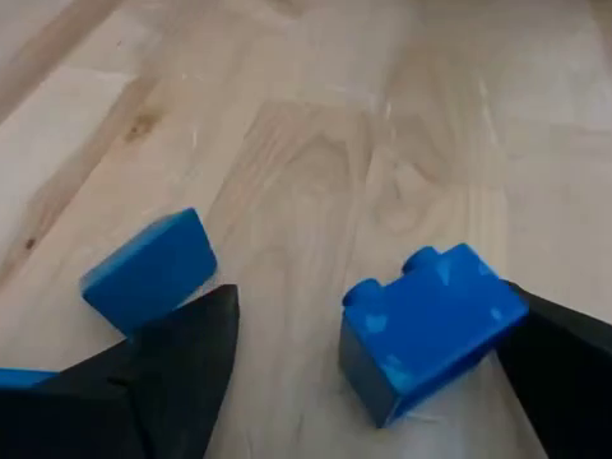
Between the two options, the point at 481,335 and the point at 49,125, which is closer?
the point at 481,335

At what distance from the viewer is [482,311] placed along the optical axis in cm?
7.7

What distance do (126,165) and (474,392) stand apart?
0.432 ft

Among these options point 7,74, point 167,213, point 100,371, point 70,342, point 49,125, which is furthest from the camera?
point 7,74

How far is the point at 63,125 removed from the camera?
0.534ft

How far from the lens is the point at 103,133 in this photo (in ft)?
0.523

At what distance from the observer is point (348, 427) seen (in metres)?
0.095

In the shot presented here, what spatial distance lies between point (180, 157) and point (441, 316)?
0.110 m

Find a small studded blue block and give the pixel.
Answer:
[427,329]

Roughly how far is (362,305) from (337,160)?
77 mm

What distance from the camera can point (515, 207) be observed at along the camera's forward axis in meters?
0.131

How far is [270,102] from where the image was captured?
16.6cm

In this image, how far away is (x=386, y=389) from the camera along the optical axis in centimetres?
7.5

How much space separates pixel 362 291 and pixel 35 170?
130 mm

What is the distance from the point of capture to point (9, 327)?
0.114m

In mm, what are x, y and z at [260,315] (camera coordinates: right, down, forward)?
(-12, 23, 113)

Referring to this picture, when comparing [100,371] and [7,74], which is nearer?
[100,371]

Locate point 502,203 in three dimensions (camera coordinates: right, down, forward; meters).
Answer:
(0.065, -0.009, 0.132)
